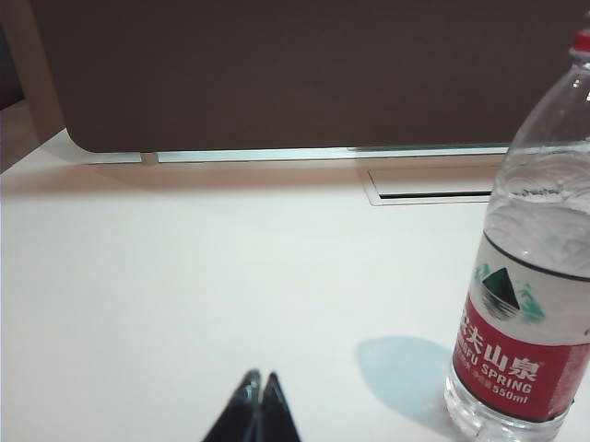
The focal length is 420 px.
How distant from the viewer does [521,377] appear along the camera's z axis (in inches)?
7.89

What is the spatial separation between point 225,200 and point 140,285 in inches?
6.76

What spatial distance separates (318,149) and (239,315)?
0.35m

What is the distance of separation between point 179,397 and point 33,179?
0.46 m

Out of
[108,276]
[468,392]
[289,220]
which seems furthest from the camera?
[289,220]

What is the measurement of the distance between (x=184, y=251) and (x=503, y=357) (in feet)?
1.00

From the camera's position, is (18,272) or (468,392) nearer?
(468,392)

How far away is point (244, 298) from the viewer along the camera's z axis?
0.35 m

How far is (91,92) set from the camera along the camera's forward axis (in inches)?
21.57

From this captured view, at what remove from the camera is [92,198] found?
20.55 inches

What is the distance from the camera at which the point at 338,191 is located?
20.66 inches

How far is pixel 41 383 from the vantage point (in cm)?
28.0

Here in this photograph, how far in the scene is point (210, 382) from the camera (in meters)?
0.28

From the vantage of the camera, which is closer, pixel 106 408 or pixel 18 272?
pixel 106 408

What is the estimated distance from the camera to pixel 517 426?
0.708ft

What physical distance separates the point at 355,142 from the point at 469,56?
18.0 cm

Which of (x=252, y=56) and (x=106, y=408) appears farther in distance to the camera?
(x=252, y=56)

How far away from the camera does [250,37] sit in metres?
0.52

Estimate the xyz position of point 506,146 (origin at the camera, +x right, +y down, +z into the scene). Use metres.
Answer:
(0.301, -0.111, 0.621)

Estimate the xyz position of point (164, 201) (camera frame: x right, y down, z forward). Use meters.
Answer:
(-0.169, -0.026, 0.513)

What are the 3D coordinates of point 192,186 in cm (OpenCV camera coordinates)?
(-14.5, -4.7, 54.9)

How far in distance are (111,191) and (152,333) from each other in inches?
11.16

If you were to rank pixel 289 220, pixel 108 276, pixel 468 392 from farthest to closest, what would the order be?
pixel 289 220 → pixel 108 276 → pixel 468 392
